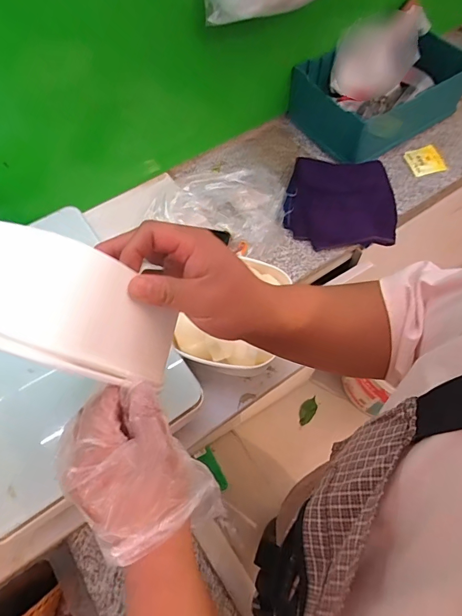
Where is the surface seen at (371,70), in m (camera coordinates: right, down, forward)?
(0.305, -0.515, 0.871)

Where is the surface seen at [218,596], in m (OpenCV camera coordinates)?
(-0.015, 0.347, 0.483)

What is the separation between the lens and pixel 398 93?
0.80 m

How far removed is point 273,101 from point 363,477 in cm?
108.4

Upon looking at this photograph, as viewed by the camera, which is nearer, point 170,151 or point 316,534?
point 316,534

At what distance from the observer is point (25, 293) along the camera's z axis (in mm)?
238

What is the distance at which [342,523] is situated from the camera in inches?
10.97

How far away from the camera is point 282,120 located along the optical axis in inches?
34.45

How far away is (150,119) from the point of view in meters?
1.19

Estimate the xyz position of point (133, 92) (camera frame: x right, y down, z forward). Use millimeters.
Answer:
(-262, -580, 1080)

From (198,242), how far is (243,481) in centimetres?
124.0

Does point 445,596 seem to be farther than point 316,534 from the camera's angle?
No

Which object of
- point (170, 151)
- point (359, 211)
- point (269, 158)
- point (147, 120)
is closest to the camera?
point (359, 211)

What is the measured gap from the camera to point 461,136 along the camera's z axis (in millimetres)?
784

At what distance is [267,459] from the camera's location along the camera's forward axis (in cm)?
137.7

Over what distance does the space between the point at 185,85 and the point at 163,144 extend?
27.7 centimetres

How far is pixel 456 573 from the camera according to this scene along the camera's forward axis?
0.20 m

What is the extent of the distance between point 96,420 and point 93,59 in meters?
1.01

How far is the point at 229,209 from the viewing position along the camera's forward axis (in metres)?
0.75

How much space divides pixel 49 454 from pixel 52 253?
0.28 m

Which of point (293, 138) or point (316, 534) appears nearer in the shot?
point (316, 534)

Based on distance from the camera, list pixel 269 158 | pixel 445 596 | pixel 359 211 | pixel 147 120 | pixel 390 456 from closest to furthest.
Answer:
pixel 445 596 → pixel 390 456 → pixel 359 211 → pixel 269 158 → pixel 147 120

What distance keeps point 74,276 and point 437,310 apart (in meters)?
0.29
